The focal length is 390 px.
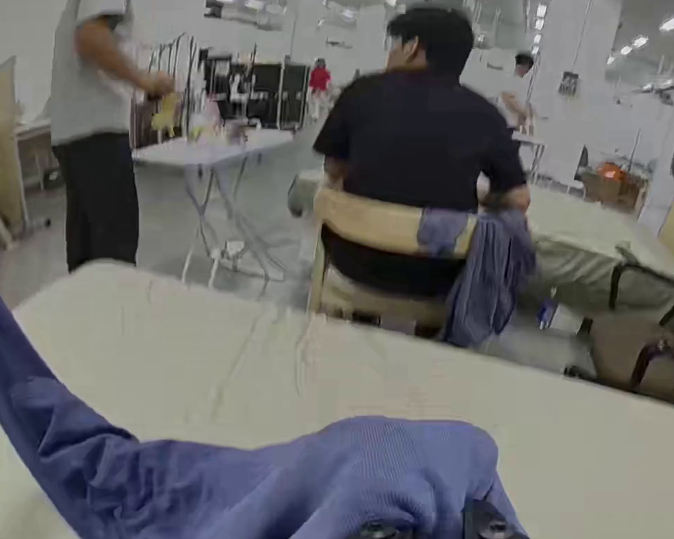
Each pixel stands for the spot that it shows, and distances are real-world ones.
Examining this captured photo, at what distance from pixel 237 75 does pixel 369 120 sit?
585.8 centimetres

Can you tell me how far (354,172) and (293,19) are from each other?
711.6 centimetres

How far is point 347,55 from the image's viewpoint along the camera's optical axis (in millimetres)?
6940

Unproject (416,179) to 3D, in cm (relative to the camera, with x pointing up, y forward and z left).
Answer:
(21.6, 90.9, -18.0)

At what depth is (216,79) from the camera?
18.719 feet

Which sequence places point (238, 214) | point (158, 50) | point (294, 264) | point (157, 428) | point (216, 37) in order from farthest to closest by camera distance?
point (216, 37), point (158, 50), point (294, 264), point (238, 214), point (157, 428)

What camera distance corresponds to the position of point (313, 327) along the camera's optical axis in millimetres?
823

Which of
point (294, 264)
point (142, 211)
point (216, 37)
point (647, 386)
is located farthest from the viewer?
point (216, 37)

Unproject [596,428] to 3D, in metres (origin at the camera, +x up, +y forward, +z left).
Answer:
(-0.282, 0.552, -0.459)

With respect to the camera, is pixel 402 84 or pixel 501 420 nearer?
pixel 501 420

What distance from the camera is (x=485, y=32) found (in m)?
5.876

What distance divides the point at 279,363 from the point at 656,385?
0.974 meters

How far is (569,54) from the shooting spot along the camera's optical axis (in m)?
4.621

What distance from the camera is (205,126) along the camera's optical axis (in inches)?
59.87

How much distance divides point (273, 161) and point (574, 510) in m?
4.895

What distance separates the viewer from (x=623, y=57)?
16.158ft

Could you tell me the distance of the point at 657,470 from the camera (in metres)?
0.450

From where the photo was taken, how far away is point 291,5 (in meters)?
6.323

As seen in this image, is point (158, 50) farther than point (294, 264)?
Yes

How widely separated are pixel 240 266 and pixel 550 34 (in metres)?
5.576

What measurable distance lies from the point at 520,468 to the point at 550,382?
248mm

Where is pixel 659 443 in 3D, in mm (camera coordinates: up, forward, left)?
(-317, 502, -592)
